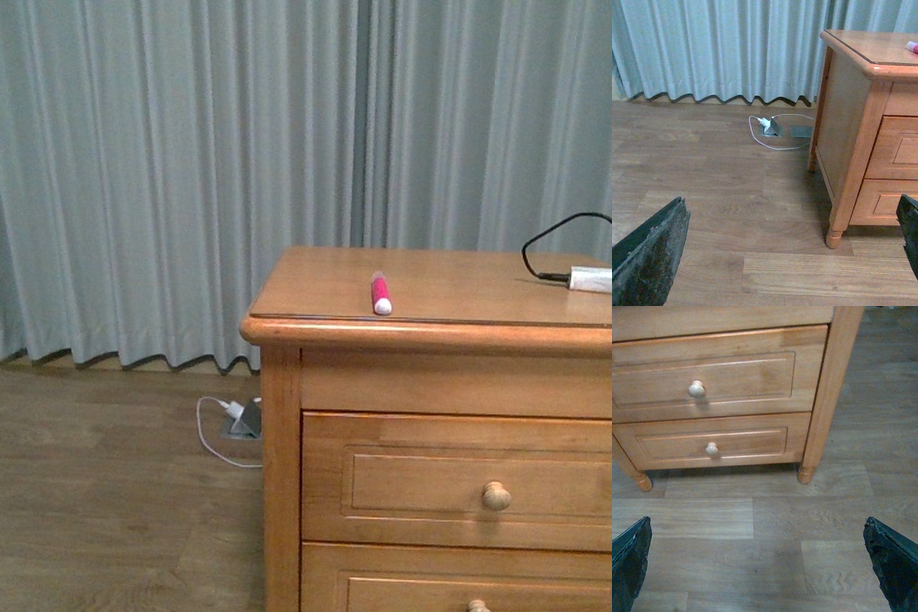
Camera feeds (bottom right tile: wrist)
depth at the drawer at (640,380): 40 cm
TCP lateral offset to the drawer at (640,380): Left: 15 cm
